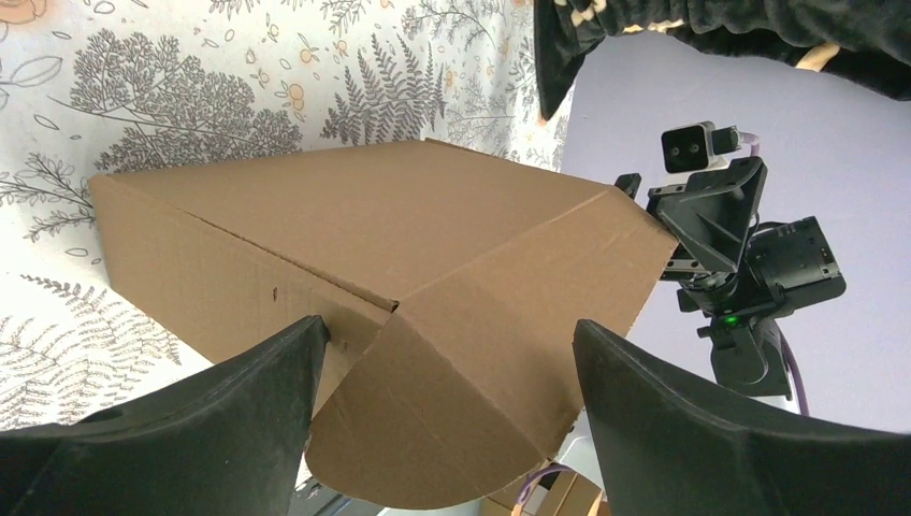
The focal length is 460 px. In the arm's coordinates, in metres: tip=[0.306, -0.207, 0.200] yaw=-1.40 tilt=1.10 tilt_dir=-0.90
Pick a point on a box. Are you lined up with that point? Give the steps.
Box: at (450, 249)
Where the gripper would land, going straight down: (451, 321)
Gap right in the image ≈ 0.032 m
Gap up in the image ≈ 0.009 m
Image right, in the arm's axes = (cos(yaw), sin(yaw)) = (cos(-1.40), sin(-1.40)) = (0.170, -0.985)
Image up, in the arm's axes = (-sin(yaw), cos(yaw)) = (0.985, 0.170)
Move = gap right × image right + gap up × image up = 0.032 × (0.170, -0.985) + 0.009 × (0.985, 0.170) = (0.014, -0.030) m
Target = tip + move = (0.306, -0.207) + (0.014, -0.030) = (0.320, -0.237) m
Length of the move = √(0.014² + (-0.030)²) = 0.033 m
Lined up (within 0.02 m)? 0.033 ≥ 0.02, so no
